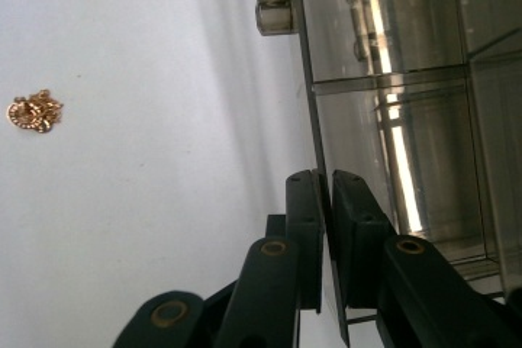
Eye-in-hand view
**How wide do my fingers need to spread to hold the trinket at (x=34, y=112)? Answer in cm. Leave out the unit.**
2

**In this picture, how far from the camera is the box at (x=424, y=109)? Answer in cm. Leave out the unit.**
16

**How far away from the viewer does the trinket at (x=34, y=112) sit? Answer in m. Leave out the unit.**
0.15

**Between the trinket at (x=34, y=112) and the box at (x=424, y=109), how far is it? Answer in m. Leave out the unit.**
0.19

